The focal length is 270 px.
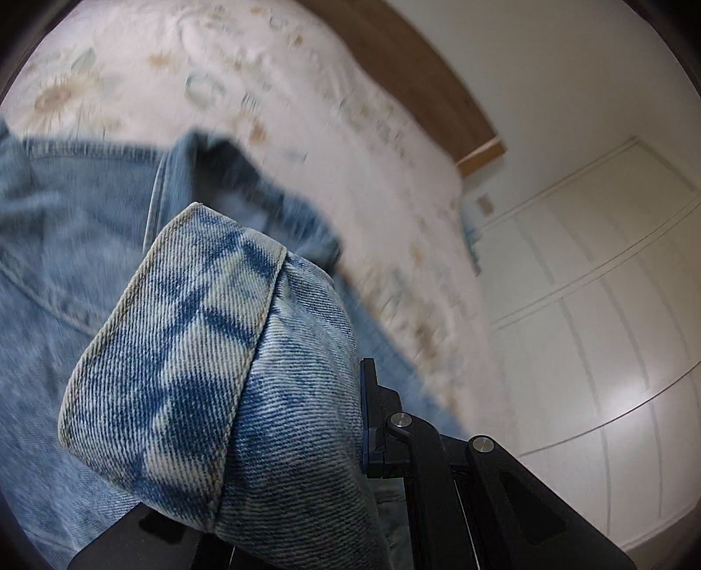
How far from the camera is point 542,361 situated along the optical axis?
1.115 meters

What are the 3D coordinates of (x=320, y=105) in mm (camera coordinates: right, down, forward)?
(-79, -467, 543)

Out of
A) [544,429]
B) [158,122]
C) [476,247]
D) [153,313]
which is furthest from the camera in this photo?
[476,247]

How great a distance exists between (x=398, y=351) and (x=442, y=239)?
56.3 cm

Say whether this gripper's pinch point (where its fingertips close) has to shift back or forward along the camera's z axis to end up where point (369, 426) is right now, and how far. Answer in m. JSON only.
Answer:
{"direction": "back", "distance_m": 0.056}

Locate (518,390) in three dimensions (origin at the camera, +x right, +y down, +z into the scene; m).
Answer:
(0.873, 0.507, 1.144)

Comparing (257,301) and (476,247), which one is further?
(476,247)

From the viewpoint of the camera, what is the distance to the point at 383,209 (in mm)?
514

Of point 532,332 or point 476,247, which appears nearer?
point 532,332

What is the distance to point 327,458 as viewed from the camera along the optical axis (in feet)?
0.196

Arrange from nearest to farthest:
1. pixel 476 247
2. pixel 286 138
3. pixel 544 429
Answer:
pixel 286 138, pixel 544 429, pixel 476 247

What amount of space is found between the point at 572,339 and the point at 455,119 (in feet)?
4.406

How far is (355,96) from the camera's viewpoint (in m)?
0.754

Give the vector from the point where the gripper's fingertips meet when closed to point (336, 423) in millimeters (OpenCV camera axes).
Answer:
(-4, 2, -61)

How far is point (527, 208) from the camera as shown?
5.128ft

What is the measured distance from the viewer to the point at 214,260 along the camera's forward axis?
82 millimetres

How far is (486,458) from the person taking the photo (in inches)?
2.24

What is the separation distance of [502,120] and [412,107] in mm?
570

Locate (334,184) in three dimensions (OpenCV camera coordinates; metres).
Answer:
(-0.029, -0.175, 0.404)

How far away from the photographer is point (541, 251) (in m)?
1.368

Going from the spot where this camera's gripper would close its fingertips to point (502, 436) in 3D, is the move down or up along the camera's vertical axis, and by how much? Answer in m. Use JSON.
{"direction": "down", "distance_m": 0.324}

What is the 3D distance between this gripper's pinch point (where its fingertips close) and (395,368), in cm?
18.6

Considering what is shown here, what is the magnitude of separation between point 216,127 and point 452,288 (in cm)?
60.4

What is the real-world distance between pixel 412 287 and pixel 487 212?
1.643m

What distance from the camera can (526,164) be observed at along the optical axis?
1.348 m

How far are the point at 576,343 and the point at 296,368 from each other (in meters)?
1.510

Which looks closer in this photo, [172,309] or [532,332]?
[172,309]
